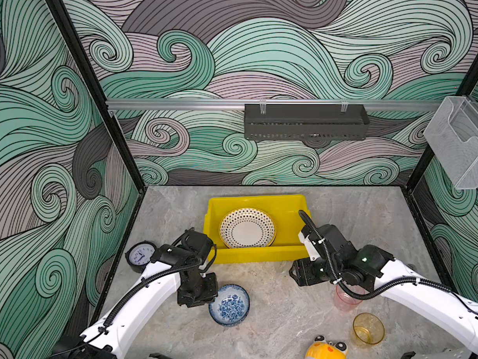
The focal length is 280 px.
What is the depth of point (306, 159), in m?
1.181
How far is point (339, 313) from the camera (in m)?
0.882
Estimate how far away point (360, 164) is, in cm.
119.7
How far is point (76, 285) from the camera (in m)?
0.856
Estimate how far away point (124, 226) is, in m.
1.147
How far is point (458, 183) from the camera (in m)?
0.833
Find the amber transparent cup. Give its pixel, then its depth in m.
(368, 330), 0.838 m
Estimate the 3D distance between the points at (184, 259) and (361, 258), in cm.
34.8
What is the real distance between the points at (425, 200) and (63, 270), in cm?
130.9
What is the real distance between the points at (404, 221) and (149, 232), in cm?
98.9
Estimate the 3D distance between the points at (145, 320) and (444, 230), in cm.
105.1
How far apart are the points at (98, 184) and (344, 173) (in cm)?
95.4
